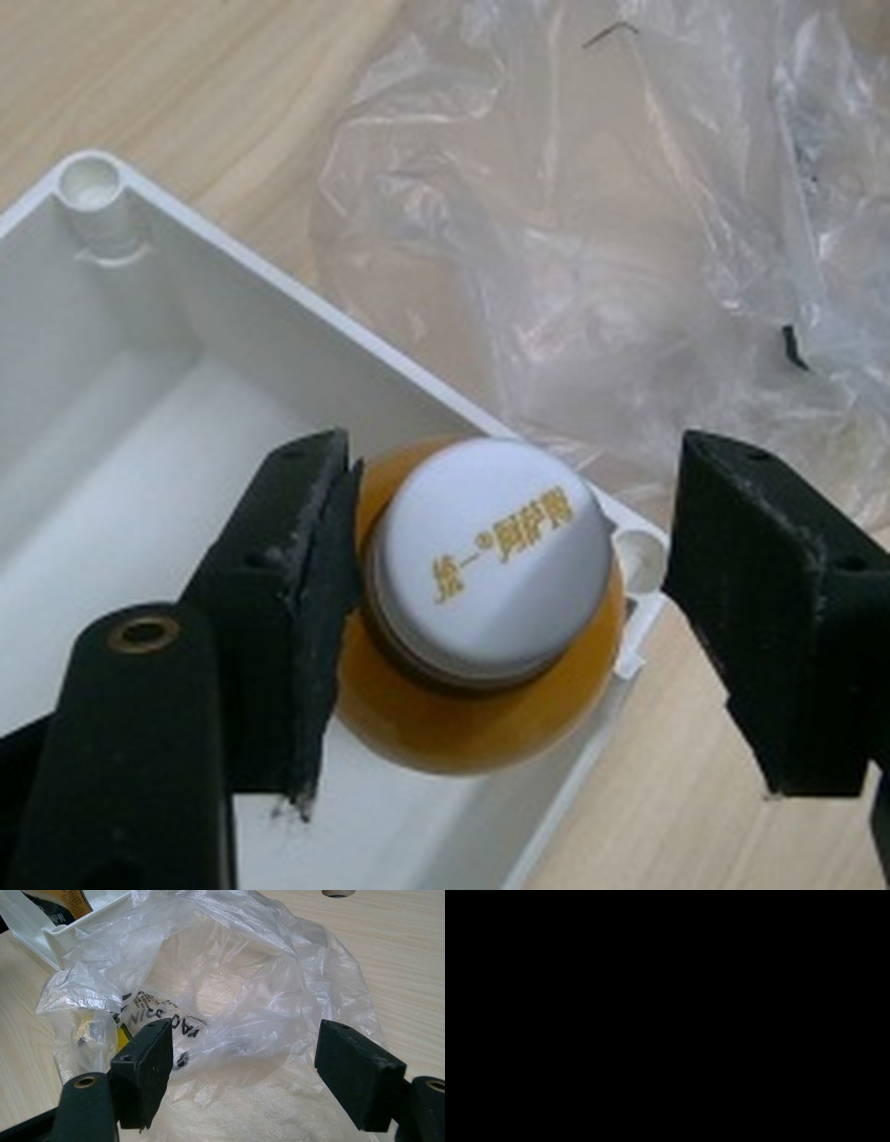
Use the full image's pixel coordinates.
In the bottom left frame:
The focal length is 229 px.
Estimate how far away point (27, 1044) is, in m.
0.26
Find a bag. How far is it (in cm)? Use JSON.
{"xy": [236, 969], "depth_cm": 27.9}
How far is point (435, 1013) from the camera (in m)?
0.20
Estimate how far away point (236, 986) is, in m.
0.26
